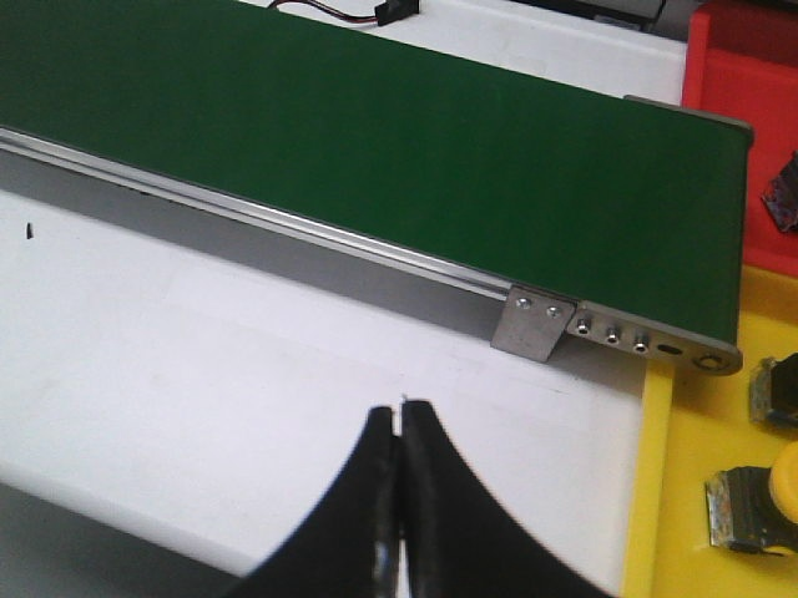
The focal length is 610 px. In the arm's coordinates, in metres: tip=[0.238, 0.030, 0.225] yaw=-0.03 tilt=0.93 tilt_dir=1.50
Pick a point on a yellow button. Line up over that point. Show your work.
Yellow button: at (786, 467)
Going straight down, the gripper lands at: (389, 594)
Offset right in the picture ~ 0.164 m
Offset up in the picture ~ 0.038 m
Picture right, in the arm's axes = (cos(yaw), sin(yaw)) = (cos(-0.03), sin(-0.03)) = (1.000, -0.030)
Picture up, in the arm's axes = (-sin(yaw), cos(yaw)) = (0.030, 1.000)
Move = offset right * picture right + offset up * picture up = 0.164 * (1.000, -0.030) + 0.038 * (0.030, 1.000) = (0.165, 0.033) m
New position = tip + move = (0.238, 0.030) + (0.165, 0.033) = (0.403, 0.063) m
Distance to move = sqrt(0.165**2 + 0.033**2) = 0.168 m
Already lined up (within 0.02 m)? 0.168 >= 0.02, so no
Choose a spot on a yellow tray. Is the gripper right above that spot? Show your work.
Yellow tray: at (696, 432)
Going straight down, the gripper lands at: (389, 594)
Offset right in the picture ~ 0.170 m
Offset up in the picture ~ 0.079 m
Picture right, in the arm's axes = (cos(yaw), sin(yaw)) = (cos(-0.03), sin(-0.03)) = (1.000, -0.030)
Picture up, in the arm's axes = (-sin(yaw), cos(yaw)) = (0.030, 1.000)
Move = offset right * picture right + offset up * picture up = 0.170 * (1.000, -0.030) + 0.079 * (0.030, 1.000) = (0.172, 0.074) m
New position = tip + move = (0.238, 0.030) + (0.172, 0.074) = (0.410, 0.104) m
Distance to move = sqrt(0.172**2 + 0.074**2) = 0.187 m
Lined up (within 0.02 m)? 0.187 >= 0.02, so no
